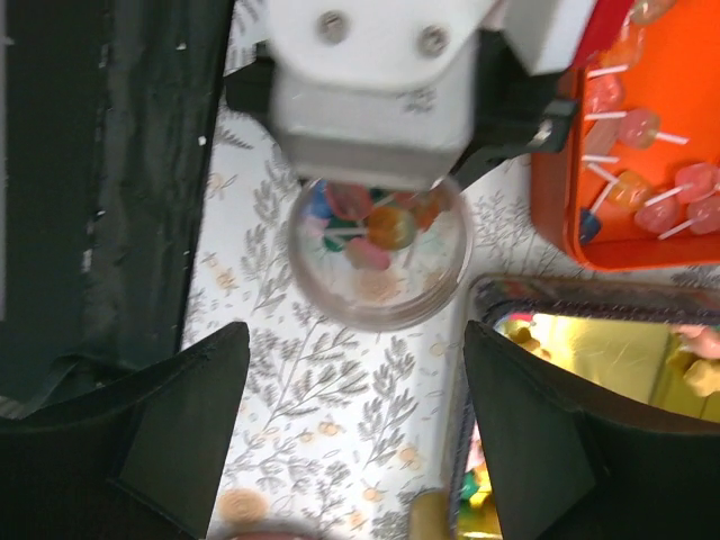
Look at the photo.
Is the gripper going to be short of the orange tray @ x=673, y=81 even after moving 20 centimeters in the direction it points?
no
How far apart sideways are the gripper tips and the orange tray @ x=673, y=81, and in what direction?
right: 16.9 centimeters
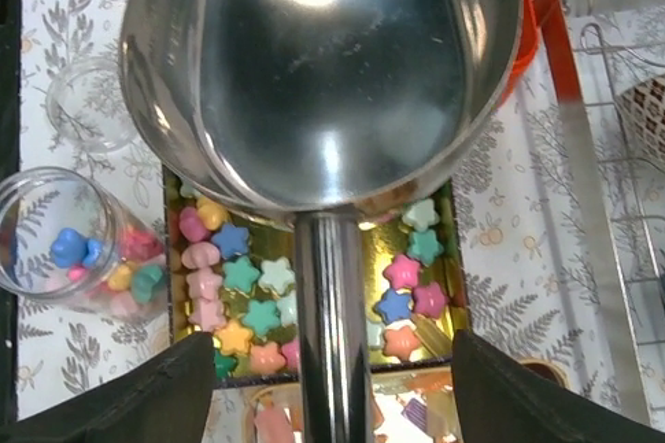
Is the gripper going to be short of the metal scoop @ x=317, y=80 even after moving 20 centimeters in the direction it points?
no
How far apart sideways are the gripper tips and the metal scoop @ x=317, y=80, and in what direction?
left: 0.6 centimeters
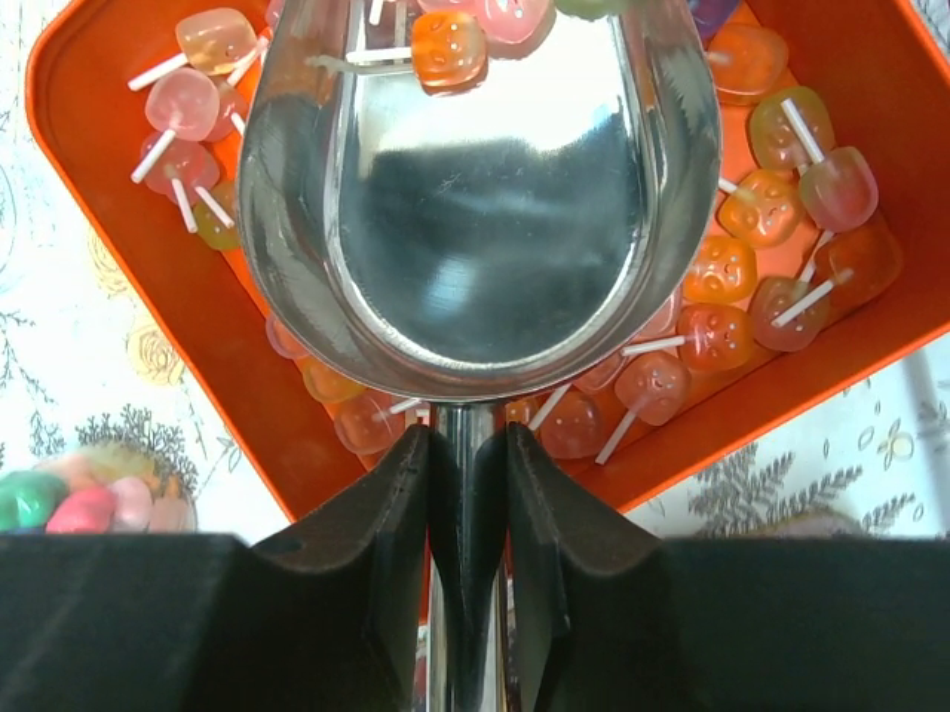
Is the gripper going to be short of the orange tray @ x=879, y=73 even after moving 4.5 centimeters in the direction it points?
yes
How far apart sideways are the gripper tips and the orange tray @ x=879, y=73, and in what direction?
right: 9.9 centimeters
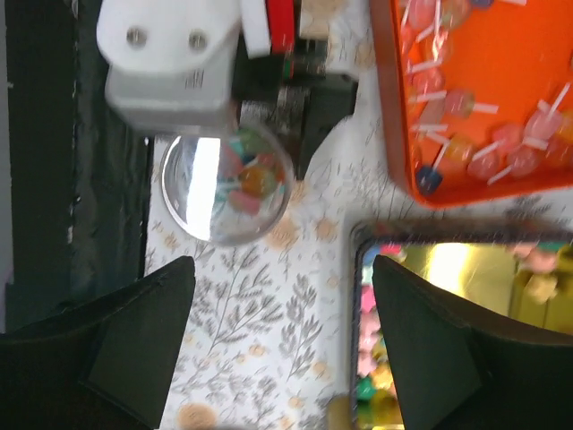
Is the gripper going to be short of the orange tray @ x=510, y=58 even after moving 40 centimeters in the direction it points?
no
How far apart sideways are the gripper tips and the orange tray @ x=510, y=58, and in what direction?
right: 16.4 centimeters
